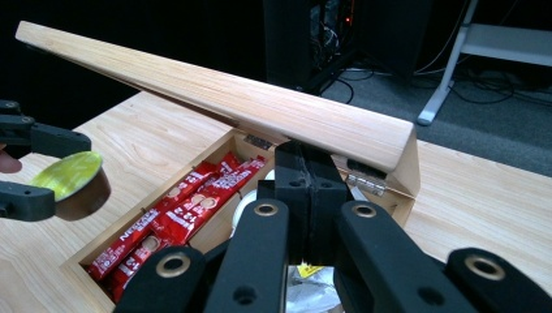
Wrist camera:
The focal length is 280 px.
**depth of the surface at 80,230
Use inches.**
Roughly 14.3 in from the viewpoint.

**Is the distance from the camera to the surface at 497,74 smaller than the distance from the camera to the surface at 465,134?**
No

**Tell me the distance from the viewpoint to the surface at 324,202. Use inches.**
It's 3.0 in away.

**Which has more distance from the camera: the surface at 102,290 or the surface at 448,153?**
The surface at 448,153, it's more distant.

**Is the surface at 24,244 less than 20 in away from where the picture was taken?**
Yes

**Based on this photo, what's the distance between the surface at 448,153 and the surface at 465,134 in inches?**
It's about 46.3 in.

